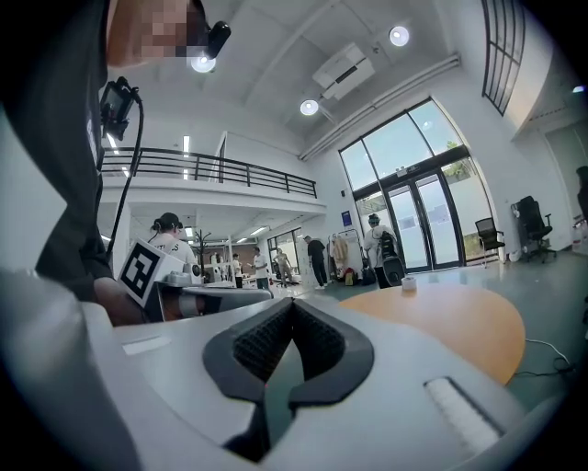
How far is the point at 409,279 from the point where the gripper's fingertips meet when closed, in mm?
1215

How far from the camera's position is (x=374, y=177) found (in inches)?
156.58

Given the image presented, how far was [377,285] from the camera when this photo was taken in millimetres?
3113

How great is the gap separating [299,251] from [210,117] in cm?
613.7

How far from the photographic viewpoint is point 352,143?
4.46 metres

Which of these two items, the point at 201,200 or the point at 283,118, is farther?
the point at 283,118

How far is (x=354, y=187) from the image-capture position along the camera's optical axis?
178.87 inches

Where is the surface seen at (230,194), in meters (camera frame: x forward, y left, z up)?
(3.063, 1.486, 0.862)

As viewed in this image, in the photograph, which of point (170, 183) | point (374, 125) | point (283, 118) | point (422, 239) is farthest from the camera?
point (283, 118)

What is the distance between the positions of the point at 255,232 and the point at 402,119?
22.529ft

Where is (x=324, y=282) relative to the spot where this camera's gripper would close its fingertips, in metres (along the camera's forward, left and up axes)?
(4.433, -1.093, -1.724)

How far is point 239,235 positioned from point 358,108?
7.18m

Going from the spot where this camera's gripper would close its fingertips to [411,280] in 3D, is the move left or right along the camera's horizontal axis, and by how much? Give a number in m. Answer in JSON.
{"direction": "right", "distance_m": 0.889}

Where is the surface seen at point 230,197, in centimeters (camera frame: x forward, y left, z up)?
(305.2, 147.7, 79.2)

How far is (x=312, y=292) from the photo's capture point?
13.216 ft

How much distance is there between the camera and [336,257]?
165.50 inches

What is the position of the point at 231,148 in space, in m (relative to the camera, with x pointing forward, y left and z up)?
(3.750, 1.898, 2.563)

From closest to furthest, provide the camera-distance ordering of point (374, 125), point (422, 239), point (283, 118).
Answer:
point (422, 239) → point (374, 125) → point (283, 118)

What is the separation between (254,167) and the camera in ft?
12.81

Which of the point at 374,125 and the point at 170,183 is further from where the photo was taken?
the point at 374,125

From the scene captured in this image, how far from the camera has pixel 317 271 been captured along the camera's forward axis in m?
4.62

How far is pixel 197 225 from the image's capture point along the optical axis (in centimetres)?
395.4

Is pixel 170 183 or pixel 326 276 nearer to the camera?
pixel 170 183

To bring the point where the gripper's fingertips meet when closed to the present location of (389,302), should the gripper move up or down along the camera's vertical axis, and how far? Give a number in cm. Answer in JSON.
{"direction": "down", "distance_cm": 41.1}

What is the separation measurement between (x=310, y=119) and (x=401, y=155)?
11.862 feet

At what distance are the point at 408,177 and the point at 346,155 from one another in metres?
2.41

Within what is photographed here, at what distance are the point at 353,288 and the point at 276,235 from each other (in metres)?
4.88
